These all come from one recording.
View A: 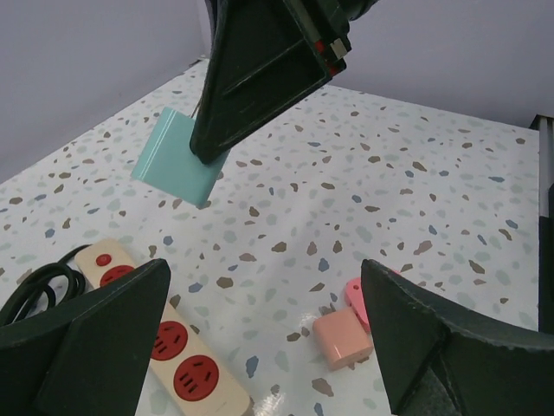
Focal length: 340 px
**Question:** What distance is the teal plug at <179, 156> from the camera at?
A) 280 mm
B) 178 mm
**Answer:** B

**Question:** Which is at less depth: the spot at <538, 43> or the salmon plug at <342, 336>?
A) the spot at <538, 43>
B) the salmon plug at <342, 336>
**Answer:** B

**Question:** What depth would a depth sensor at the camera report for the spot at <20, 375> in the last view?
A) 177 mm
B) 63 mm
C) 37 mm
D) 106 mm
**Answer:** B

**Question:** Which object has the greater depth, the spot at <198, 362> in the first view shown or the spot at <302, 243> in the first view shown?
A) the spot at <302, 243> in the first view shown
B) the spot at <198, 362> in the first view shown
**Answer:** A

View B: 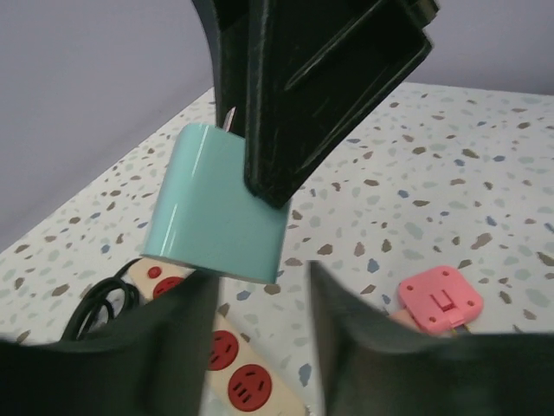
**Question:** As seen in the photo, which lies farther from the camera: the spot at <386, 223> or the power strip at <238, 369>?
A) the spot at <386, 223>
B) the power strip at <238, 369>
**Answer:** A

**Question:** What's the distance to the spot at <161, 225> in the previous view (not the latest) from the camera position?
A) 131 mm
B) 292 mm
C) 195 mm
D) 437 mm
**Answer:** D

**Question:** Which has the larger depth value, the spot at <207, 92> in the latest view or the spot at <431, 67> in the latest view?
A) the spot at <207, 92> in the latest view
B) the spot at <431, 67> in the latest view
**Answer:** A

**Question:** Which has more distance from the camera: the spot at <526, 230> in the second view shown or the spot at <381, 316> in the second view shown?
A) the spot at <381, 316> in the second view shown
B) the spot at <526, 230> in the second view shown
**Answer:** B

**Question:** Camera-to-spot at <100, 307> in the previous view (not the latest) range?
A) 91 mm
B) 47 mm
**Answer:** A

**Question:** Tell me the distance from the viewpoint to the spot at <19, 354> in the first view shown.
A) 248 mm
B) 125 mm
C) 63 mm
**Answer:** C

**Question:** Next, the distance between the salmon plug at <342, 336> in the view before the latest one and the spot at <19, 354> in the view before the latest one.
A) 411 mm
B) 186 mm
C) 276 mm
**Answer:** C

